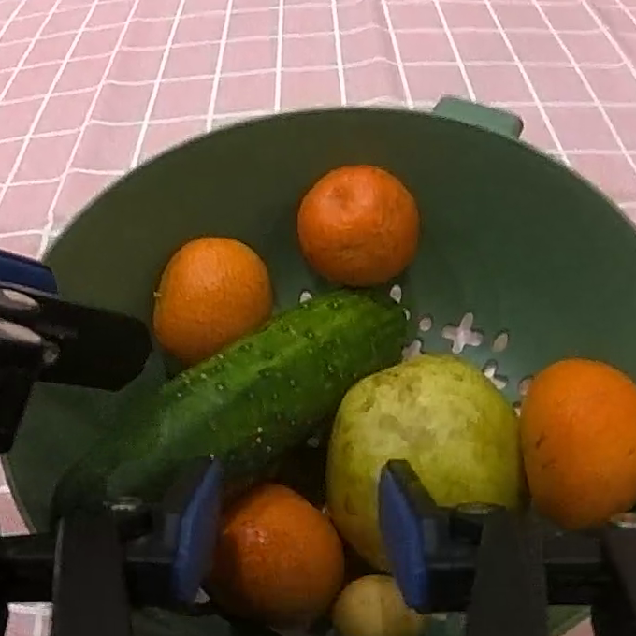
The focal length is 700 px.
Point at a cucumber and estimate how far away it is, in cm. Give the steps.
Pixel: (256, 397)
Edges: (198, 365), (262, 472)
Size in pixels = sqrt((262 - 198)^2 + (472 - 365)^2) = 125 px
Physical size ≈ 3.5 cm
Depth = focal length * physical size / size in pixels = 700 * 3.5 / 125 = 19.6 cm
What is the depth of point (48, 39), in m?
0.485
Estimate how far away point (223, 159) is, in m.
0.244
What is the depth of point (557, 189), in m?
0.219
